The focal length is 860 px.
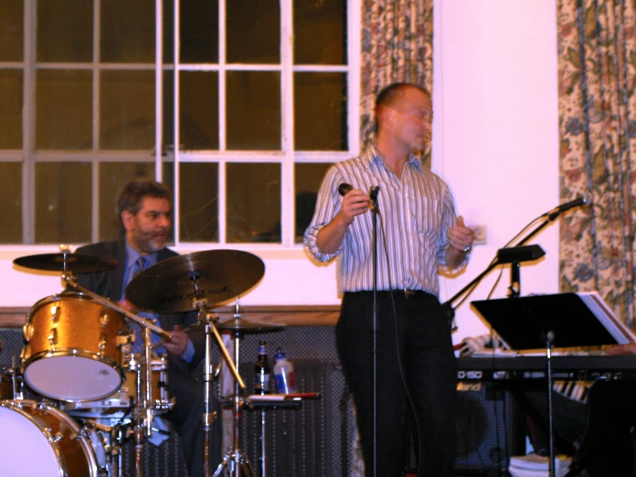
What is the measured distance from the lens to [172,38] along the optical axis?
17.0 feet

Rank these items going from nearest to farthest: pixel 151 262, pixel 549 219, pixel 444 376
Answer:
pixel 444 376, pixel 549 219, pixel 151 262

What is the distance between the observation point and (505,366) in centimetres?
382

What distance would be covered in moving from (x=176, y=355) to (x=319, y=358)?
3.06 feet

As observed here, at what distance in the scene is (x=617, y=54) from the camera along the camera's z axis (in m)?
5.08

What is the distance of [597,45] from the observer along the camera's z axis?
5.08 m

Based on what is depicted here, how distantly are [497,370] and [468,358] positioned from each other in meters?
0.14

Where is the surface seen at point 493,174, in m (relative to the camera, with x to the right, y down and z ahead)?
(1.04, -0.38, 5.07)

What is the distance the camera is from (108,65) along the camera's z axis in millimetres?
5186

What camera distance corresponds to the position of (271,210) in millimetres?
5173

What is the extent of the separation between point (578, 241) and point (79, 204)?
2949mm

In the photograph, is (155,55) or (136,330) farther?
(155,55)

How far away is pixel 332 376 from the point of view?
4.89 meters

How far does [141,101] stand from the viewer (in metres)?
5.17

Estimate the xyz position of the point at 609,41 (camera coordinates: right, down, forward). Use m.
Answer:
(1.73, -1.17, 5.08)

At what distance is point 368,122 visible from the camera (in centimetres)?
494

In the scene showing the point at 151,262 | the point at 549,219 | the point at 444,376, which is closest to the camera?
the point at 444,376

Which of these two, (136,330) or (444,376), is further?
(136,330)

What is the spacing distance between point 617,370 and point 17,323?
10.3 ft

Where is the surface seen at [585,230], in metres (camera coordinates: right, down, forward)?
(1.55, -0.05, 4.96)

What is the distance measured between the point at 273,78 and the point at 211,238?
1058 mm

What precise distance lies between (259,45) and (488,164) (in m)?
1.57

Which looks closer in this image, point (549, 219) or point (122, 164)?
point (549, 219)
